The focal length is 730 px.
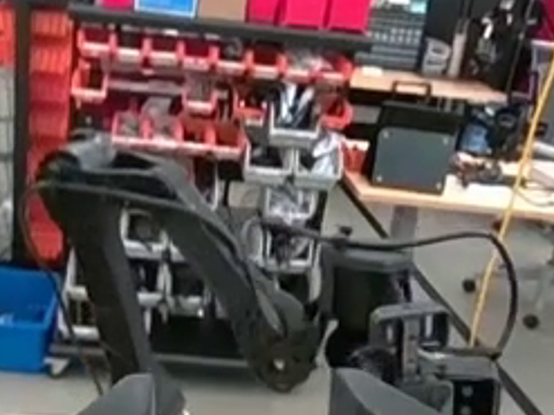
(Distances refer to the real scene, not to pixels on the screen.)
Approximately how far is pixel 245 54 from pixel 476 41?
327.8 centimetres

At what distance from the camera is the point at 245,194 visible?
246.6 cm

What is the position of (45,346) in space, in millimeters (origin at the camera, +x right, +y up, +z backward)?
(-805, -482, -2392)

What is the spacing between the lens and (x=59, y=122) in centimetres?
257.6

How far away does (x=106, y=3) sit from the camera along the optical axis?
7.218ft

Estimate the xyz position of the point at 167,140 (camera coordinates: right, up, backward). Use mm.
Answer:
(-363, 214, -2337)

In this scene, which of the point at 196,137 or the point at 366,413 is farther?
the point at 196,137

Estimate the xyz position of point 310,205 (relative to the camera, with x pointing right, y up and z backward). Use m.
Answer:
(0.098, 0.002, -2.441)

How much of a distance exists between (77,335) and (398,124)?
1.293 m

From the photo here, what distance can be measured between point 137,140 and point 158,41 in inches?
12.28

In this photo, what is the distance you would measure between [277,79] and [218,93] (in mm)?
187

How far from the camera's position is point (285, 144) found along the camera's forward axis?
2330 millimetres

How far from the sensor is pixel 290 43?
230.5 cm

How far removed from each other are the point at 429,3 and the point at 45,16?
10.931ft

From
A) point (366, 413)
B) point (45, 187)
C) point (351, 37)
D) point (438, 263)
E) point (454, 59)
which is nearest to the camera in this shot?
point (366, 413)

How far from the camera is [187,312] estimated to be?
8.091ft

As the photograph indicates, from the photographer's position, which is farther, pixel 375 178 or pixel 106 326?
pixel 375 178

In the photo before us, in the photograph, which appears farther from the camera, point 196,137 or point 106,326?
point 196,137

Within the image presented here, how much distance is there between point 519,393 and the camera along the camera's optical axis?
9.572 feet

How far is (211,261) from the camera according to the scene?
2.095 feet

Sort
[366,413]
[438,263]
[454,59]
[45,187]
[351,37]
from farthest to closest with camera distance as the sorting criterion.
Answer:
[454,59]
[438,263]
[351,37]
[45,187]
[366,413]

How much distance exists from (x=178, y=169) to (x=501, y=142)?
96.15 inches

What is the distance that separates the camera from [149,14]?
2167 millimetres
